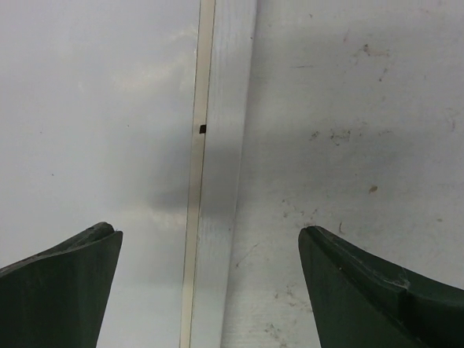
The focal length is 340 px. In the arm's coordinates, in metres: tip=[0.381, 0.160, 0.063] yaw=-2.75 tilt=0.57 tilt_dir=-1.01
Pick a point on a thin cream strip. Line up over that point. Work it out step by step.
Thin cream strip: at (197, 181)
Going straight down, the gripper lands at: (218, 192)
Gap right in the image ≈ -0.013 m
Gap up in the image ≈ 0.006 m
Image right, in the arm's axes = (cos(yaw), sin(yaw)) = (cos(-2.75), sin(-2.75)) = (-0.924, -0.382)
Image up, in the arm's axes = (-sin(yaw), cos(yaw)) = (0.382, -0.924)
Move = gap right × image right + gap up × image up = -0.013 × (-0.924, -0.382) + 0.006 × (0.382, -0.924) = (0.014, -0.001) m
Goal = tip + move = (0.381, 0.160) + (0.014, -0.001) = (0.395, 0.159) m
Length of the move = √(0.014² + (-0.001)²) = 0.014 m
Lined up before moving (within 0.02 m)? 0.014 < 0.02, so yes
